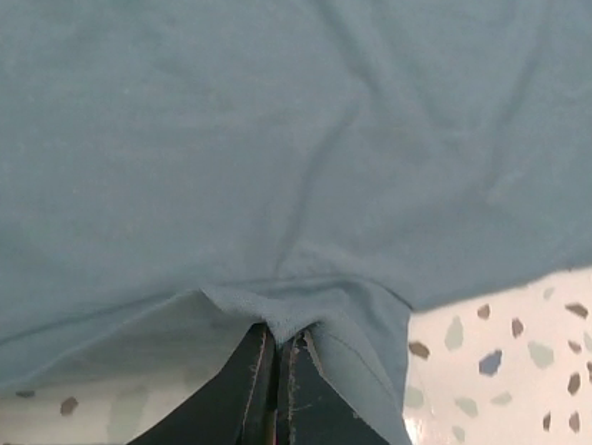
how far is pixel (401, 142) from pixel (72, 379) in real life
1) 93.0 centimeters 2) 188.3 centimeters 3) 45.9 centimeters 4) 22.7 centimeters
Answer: 4
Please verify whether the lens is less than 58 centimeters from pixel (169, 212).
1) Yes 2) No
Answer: 1
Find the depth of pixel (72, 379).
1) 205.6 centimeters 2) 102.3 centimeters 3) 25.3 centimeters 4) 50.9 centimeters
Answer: 3
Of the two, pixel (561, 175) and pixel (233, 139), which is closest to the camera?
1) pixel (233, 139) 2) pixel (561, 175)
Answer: 1
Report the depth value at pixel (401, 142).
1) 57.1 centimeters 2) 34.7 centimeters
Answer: 2
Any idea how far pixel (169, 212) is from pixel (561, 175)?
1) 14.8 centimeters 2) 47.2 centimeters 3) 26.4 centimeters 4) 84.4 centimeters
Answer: 3
